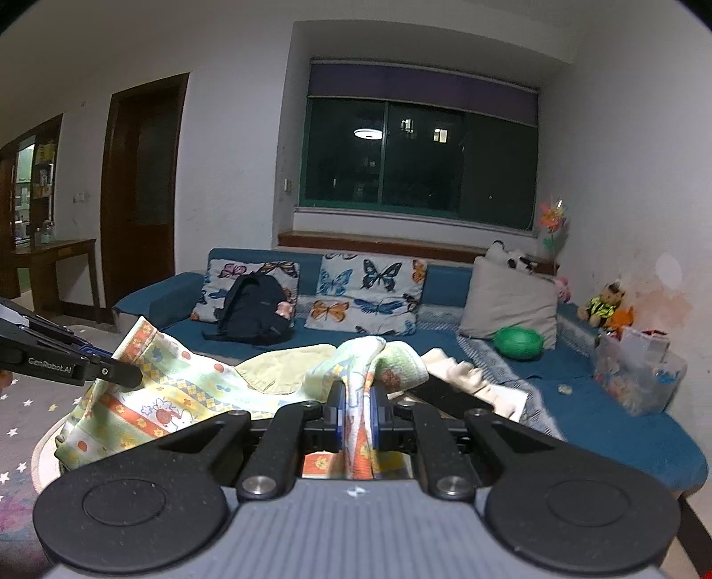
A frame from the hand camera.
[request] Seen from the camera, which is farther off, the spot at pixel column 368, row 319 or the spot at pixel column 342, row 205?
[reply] The spot at pixel column 342, row 205
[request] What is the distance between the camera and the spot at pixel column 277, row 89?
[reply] 1.83 m
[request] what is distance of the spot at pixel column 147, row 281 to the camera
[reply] 2.46 m
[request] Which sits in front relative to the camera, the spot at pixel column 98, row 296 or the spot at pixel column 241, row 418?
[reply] The spot at pixel column 241, row 418
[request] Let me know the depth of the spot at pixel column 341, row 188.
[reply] 2.69 m
